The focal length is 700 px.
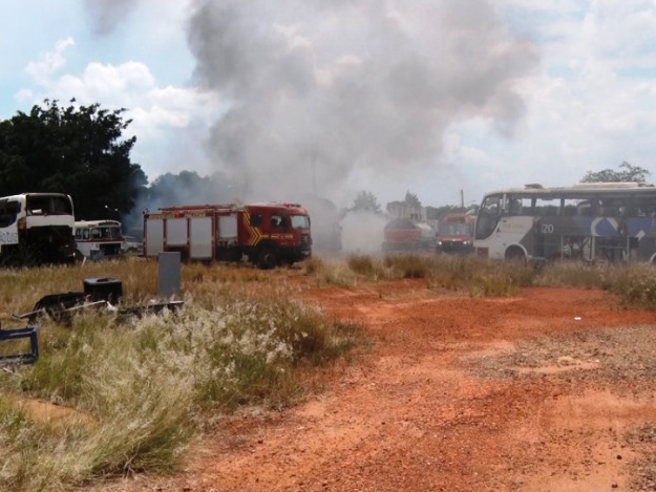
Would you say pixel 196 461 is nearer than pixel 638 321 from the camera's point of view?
Yes

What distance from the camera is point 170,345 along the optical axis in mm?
7314

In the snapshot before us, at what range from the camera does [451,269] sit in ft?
66.6

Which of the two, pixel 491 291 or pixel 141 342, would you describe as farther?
pixel 491 291

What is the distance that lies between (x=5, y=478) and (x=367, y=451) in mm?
2536

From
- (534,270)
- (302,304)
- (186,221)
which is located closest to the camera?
(302,304)

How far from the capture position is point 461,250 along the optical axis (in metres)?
34.9

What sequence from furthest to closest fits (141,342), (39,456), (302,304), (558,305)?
(558,305), (302,304), (141,342), (39,456)

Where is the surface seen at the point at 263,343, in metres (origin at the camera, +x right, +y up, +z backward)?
(-0.68, -1.03, -7.46)

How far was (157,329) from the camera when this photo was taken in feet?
25.5

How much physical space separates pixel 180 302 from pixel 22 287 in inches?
276

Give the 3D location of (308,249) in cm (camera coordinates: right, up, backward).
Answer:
(-81, -13, -2879)

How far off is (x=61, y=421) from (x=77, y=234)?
32059 millimetres

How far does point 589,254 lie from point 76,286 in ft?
52.2

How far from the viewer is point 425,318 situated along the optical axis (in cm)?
1265

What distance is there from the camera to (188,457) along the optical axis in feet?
16.6

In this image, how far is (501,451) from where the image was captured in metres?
5.20

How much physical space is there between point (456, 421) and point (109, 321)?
4568mm

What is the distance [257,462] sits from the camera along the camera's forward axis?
16.9 feet

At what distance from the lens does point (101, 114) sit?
41.6 meters

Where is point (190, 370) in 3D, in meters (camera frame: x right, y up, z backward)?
(-1.23, -1.12, -6.34)

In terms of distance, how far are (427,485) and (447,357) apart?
176 inches

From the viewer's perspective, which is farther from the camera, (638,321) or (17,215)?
(17,215)
